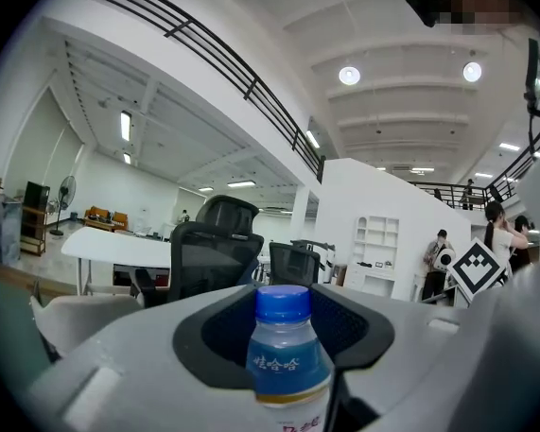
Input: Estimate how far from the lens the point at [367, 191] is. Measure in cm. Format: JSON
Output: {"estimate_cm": 323.2}
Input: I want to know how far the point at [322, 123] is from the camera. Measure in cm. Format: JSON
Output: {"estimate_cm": 414.0}
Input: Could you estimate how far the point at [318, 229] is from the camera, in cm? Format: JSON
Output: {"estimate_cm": 379.1}
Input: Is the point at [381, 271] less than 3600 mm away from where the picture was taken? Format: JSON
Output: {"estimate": true}
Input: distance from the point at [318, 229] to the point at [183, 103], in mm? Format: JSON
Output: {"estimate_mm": 4034}
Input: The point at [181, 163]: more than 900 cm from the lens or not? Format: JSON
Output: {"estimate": false}
